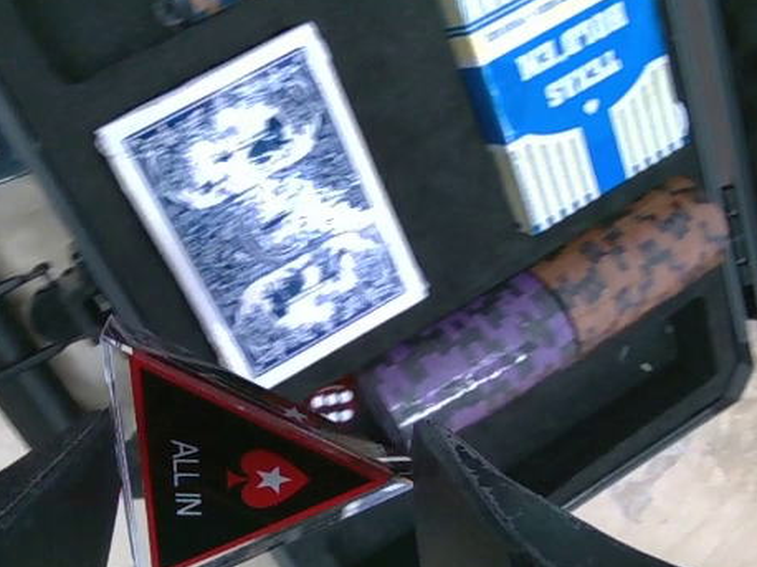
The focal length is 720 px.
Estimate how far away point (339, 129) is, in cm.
20.4
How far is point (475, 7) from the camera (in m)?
0.203
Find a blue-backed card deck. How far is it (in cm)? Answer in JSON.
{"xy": [238, 157], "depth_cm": 19.7}
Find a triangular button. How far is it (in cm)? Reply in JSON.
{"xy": [248, 463], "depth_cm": 14.4}
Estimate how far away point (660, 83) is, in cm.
23.1
